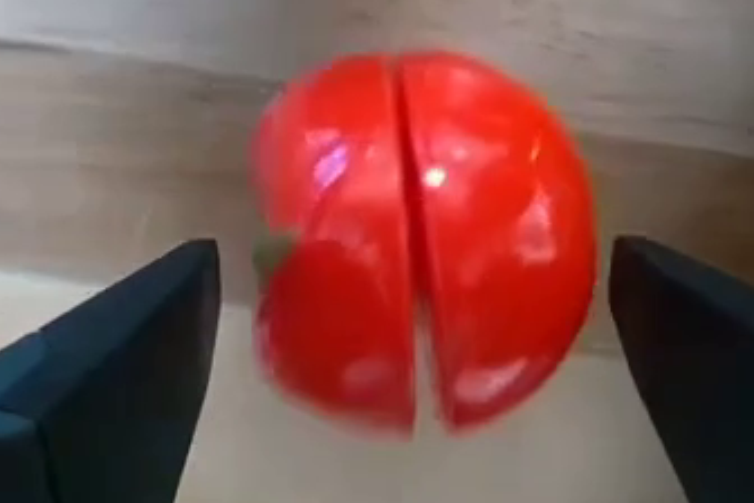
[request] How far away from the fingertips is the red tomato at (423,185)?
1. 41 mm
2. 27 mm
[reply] 2. 27 mm
